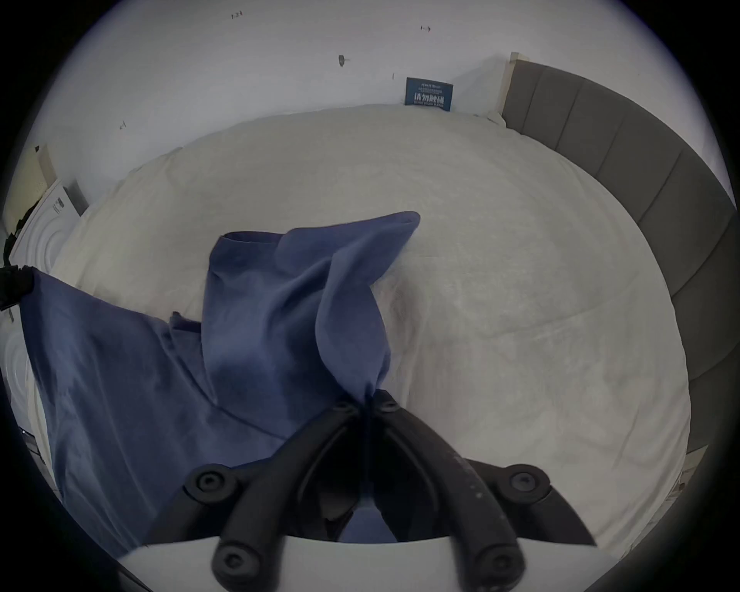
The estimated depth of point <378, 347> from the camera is 0.118 meters.
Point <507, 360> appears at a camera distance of 0.118 meters.
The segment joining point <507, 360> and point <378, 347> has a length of 0.084 meters.
